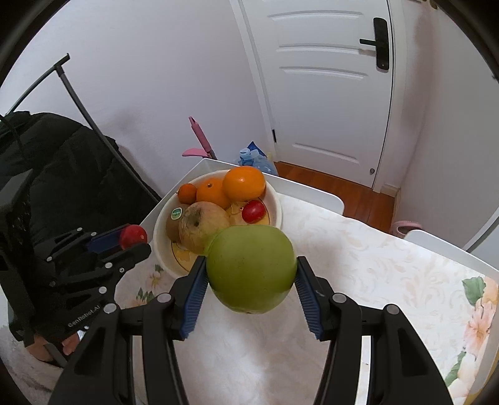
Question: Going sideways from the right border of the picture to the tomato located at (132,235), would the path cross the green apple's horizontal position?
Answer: yes

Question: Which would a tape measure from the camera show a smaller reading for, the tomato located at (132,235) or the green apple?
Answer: the green apple

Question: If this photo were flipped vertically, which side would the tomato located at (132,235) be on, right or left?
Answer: left

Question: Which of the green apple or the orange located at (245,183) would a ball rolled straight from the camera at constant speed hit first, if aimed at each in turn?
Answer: the green apple

